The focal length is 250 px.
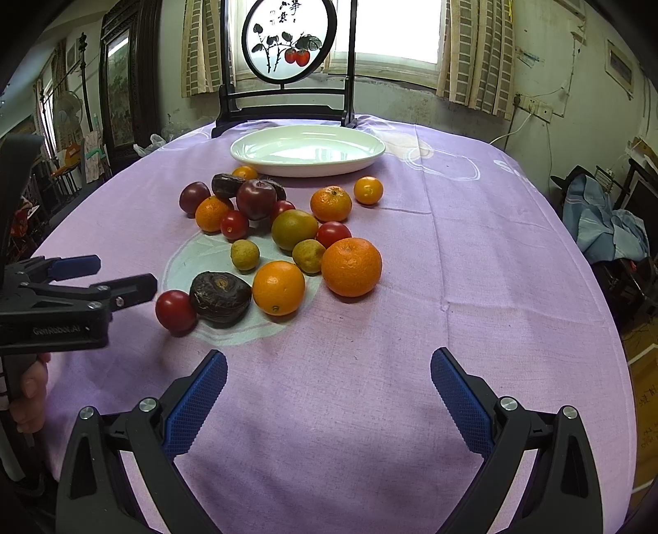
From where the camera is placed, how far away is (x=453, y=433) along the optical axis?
0.390 feet

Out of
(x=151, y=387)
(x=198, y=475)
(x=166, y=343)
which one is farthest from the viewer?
(x=166, y=343)

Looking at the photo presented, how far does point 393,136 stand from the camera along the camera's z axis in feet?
1.594

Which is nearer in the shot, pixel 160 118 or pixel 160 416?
pixel 160 416

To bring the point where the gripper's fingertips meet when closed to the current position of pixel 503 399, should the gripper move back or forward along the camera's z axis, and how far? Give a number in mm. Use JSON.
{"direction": "back", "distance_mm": 65}

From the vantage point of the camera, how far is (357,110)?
3.287 ft

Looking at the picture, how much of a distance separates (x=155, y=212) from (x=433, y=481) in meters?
0.407

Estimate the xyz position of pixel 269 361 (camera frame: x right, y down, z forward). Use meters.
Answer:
(-0.040, 0.053, 0.154)

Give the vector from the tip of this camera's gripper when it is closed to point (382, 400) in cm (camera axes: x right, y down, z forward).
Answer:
(3.0, 3.6, 0.8)

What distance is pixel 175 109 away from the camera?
1119 millimetres

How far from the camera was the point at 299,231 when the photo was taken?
211 millimetres

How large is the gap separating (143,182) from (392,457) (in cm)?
53.5

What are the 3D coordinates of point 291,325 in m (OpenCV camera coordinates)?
(-0.027, 0.032, 0.174)

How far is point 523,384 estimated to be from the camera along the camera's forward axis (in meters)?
0.133

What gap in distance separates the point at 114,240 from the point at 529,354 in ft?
1.522

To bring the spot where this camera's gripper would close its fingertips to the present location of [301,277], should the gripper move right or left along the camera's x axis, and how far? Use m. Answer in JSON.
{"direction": "left", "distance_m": 0.021}

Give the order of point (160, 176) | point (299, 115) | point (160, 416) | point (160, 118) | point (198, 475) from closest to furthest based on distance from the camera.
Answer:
1. point (160, 416)
2. point (198, 475)
3. point (160, 176)
4. point (299, 115)
5. point (160, 118)

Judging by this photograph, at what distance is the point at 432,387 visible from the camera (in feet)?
0.466

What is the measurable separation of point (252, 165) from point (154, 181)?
0.727 ft

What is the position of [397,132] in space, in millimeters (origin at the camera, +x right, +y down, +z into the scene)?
(158, -347, 509)

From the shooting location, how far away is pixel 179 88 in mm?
1014

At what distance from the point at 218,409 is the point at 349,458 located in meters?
0.082

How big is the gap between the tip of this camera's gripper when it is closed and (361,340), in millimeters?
43

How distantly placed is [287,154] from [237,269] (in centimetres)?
28.0

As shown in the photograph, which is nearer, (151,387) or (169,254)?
(151,387)

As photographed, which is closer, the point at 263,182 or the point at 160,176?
the point at 263,182

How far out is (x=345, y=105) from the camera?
1.561ft
